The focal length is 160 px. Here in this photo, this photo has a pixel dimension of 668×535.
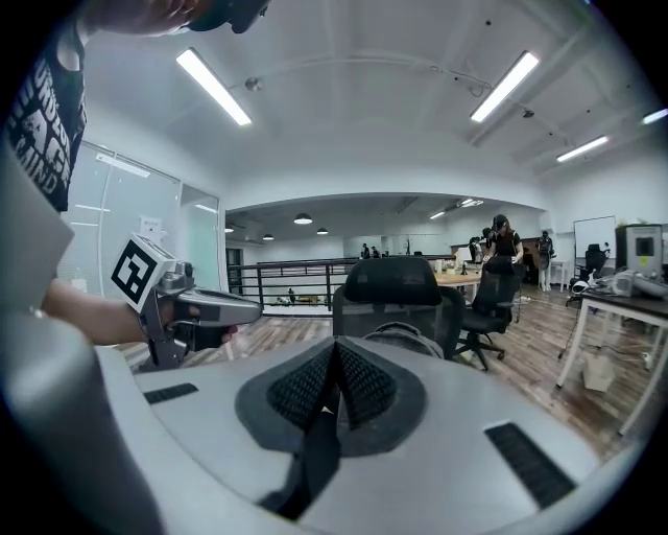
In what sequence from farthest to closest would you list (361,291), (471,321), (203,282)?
1. (203,282)
2. (471,321)
3. (361,291)

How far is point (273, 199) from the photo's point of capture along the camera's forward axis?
271.1 centimetres

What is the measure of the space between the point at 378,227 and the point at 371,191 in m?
2.34

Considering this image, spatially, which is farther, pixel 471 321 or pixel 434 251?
pixel 434 251

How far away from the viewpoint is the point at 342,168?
2557 mm

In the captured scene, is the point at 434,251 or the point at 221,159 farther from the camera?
the point at 434,251

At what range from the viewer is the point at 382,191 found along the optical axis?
2.56 meters

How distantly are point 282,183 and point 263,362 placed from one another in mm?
3165

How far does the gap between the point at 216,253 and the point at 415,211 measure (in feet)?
18.10

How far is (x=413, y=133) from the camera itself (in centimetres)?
234.6

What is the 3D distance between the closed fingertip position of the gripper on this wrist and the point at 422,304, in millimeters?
513

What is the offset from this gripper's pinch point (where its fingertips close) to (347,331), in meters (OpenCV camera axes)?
(0.053, 0.237, 0.528)

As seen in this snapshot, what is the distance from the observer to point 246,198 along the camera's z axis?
275.3 centimetres

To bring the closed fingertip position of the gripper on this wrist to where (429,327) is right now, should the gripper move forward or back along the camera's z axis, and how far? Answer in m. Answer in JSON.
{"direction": "forward", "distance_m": 0.384}

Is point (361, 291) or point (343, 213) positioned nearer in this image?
point (361, 291)

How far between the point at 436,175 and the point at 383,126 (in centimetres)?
135.7

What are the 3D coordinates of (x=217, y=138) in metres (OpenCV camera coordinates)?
(-2.406, -2.530, 2.241)

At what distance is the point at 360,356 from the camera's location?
0.09m

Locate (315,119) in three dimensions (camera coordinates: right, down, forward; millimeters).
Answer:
(-393, -2755, 2401)

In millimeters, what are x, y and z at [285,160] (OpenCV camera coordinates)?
(-958, -1940, 2601)

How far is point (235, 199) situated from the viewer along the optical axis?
9.100 feet

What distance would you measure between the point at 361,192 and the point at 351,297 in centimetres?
242.0

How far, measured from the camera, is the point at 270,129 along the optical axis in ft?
8.04

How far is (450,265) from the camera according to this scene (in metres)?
2.01

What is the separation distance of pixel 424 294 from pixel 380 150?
295.9cm

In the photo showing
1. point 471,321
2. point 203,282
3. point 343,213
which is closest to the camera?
point 471,321

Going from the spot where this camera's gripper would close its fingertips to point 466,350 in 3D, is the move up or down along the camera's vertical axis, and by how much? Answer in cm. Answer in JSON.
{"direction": "down", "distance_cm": 97.0}
